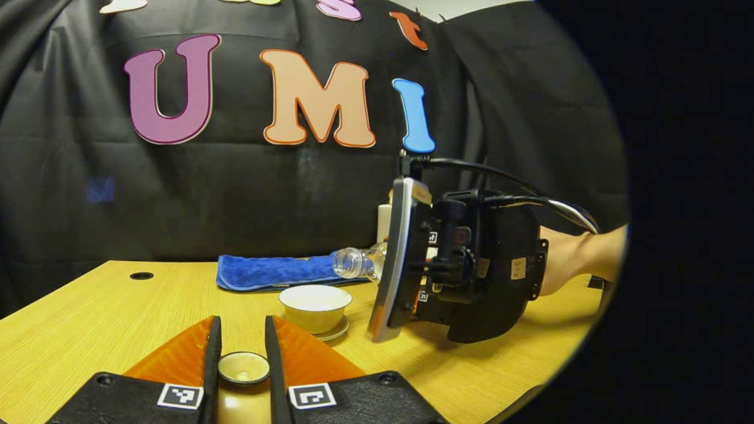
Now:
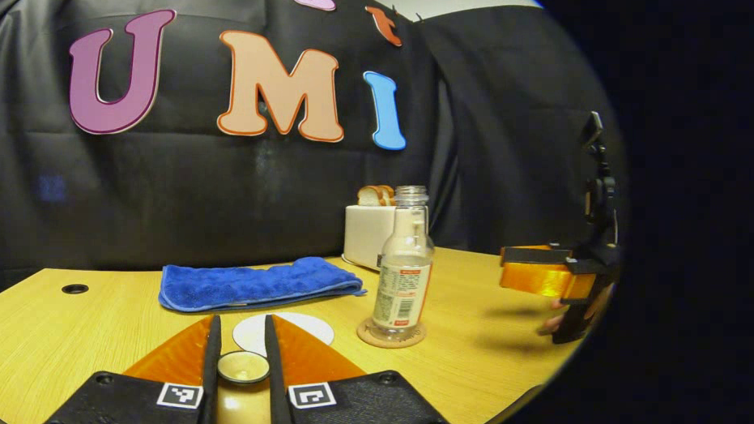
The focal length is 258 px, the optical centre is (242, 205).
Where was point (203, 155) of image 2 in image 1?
[252, 161]
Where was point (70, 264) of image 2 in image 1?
[133, 256]
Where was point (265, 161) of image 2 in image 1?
[306, 166]
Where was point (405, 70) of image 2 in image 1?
[432, 74]
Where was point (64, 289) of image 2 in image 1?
[132, 276]
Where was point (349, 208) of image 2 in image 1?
[381, 207]
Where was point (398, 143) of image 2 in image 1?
[427, 146]
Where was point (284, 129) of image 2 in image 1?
[322, 137]
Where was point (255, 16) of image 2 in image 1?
[289, 32]
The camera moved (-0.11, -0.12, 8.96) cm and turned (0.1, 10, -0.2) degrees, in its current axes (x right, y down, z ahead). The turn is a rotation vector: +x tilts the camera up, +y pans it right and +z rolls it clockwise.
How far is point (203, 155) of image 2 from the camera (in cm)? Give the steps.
Same point in image 1: (252, 161)
Lens distortion: too large to triangulate
Depth by eye ≈ 52.1 cm
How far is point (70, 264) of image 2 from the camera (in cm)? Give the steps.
Same point in image 1: (133, 256)
Lens distortion: too large to triangulate
Depth by eye ≈ 48.5 cm
